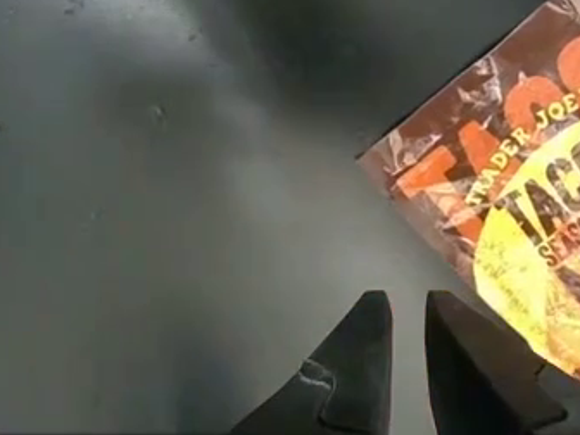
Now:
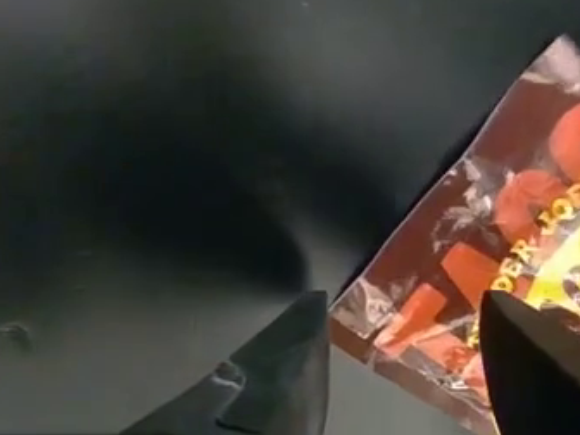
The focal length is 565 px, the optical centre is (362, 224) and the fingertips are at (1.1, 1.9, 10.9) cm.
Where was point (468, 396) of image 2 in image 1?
[457, 240]
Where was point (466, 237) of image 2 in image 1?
[480, 117]
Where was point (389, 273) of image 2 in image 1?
[417, 131]
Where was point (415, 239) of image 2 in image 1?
[442, 110]
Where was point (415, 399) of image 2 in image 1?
[419, 233]
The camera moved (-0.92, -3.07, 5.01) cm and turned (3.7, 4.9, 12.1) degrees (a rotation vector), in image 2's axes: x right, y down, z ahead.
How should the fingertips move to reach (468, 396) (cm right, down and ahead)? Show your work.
Same point in image 1: (457, 240)
Lens distortion: small
With the camera's turn undone = (457, 240) rotated by (-3.7, -4.9, -12.1) degrees = (413, 261)
Shift in y = 261 - 396 = -135 px
Pixels from centre = 261 - 224 = 37 px
Depth = (focal length * move down - pixels from centre * move ahead) / shift = (565 * (-3.07) - 37 * 5.01) / (-135) = (-1734.55 - 185.37) / (-135) = -1919.92 / (-135) = 14.2 cm
Right of the camera = (x - centre x) * depth / focal length = (468 - 362) * 14.2 / 565 = 2.7 cm
Down from the camera = (y - centre y) * depth / focal length = (396 - 224) * 14.2 / 565 = 4.3 cm
Offset = (right, down, depth) - fingertips = (2.7, 4.3, 14.2) - (1.1, 1.9, 10.9) = (1.6, 2.4, 3.3) cm
Is that point where the fingertips would close? no
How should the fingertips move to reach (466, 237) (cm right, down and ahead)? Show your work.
Same point in image 1: (480, 117)
Lens distortion: small
With the camera's turn undone = (480, 117) rotated by (-3.7, -4.9, -12.1) degrees = (409, 138)
Shift in y = 138 - 237 = -99 px
Pixels from centre = 138 - 224 = -86 px
Depth = (focal length * move down - pixels from centre * move ahead) / shift = (565 * (-3.07) - (-86) * 5.01) / (-99) = (-1734.55 - (-430.86)) / (-99) = -1303.69 / (-99) = 13.2 cm
Right of the camera = (x - centre x) * depth / focal length = (466 - 362) * 13.2 / 565 = 2.4 cm
Down from the camera = (y - centre y) * depth / focal length = (237 - 224) * 13.2 / 565 = 0.3 cm
Offset = (right, down, depth) - fingertips = (2.4, 0.3, 13.2) - (1.1, 1.9, 10.9) = (1.3, -1.6, 2.3) cm
Is that point where the fingertips would close? no
